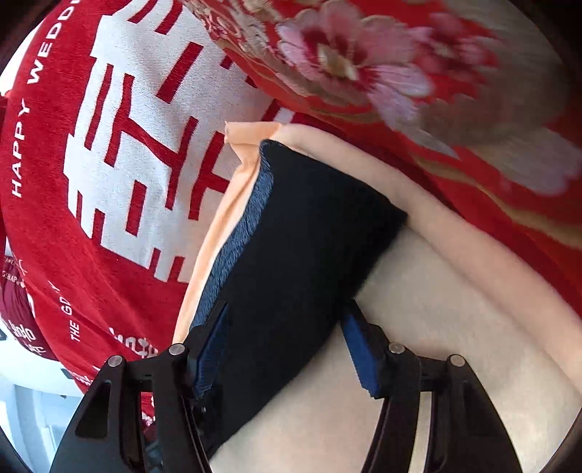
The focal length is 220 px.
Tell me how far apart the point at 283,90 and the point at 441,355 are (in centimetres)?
14.8

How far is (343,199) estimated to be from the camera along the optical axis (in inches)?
4.02

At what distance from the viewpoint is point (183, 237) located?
0.26 metres

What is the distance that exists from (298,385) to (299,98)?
16.5cm

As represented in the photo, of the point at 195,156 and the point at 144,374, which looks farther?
the point at 195,156

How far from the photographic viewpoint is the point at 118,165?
0.19 m

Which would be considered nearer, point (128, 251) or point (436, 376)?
point (436, 376)

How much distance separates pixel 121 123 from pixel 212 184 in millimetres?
136

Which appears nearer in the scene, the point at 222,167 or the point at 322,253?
the point at 322,253

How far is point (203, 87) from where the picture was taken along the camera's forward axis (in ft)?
0.55

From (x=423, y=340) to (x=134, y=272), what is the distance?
0.33 m

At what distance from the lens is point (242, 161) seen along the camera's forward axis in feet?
0.76

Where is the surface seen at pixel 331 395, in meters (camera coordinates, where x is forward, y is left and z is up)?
(0.103, -0.025, -0.082)

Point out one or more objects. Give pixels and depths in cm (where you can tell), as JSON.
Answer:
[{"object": "red floral quilt", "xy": [418, 73]}, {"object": "pale floor", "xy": [32, 407]}, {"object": "cream garment", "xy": [418, 327], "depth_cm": 7.7}, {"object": "large white emblem", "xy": [145, 145], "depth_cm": 18.5}]

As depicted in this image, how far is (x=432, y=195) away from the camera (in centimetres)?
7.4

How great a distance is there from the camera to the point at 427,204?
7.5 cm

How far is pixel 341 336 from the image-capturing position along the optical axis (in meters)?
0.11

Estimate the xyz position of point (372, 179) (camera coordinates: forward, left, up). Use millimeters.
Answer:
(105, -44, 35)
